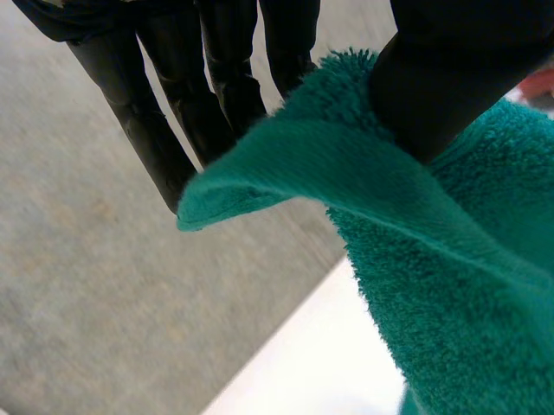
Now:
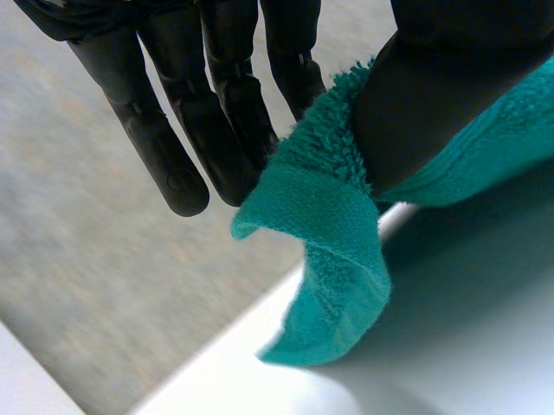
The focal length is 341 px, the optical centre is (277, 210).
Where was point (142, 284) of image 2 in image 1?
[143, 366]
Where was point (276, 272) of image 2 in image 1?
[260, 337]
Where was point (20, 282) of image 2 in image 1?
[31, 383]
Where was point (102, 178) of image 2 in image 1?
[99, 278]
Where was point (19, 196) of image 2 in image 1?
[23, 306]
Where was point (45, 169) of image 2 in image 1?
[45, 278]
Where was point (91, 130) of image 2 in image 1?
[84, 235]
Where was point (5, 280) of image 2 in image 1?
[17, 384]
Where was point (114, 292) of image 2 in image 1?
[119, 377]
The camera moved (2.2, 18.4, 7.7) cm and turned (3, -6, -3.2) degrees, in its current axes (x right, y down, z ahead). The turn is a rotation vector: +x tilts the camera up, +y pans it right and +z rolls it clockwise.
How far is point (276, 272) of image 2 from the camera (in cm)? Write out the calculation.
In image 1: (260, 337)
Lens distortion: small
Without the rotation = (260, 337) rotated by (-3, 6, 3.2) degrees = (288, 357)
Parallax in y = 357 - 272 = 85 px
Pixels from centre = 357 - 210 = 147 px
Depth = (focal length * move down - pixels from centre * move ahead) / parallax = (341 * 18.4 - 147 * 7.7) / 85 = (6274.4 - 1131.9) / 85 = 5142.5 / 85 = 60.5 cm
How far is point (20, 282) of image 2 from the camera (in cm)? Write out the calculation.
In image 1: (31, 383)
Lens distortion: small
Without the rotation = (31, 383) rotated by (-3, 6, 3.2) degrees = (67, 381)
Parallax in y = 381 - 282 = 99 px
Pixels from centre = 381 - 210 = 171 px
Depth = (focal length * move down - pixels from centre * move ahead) / parallax = (341 * 18.4 - 171 * 7.7) / 99 = (6274.4 - 1316.7) / 99 = 4957.7 / 99 = 50.1 cm
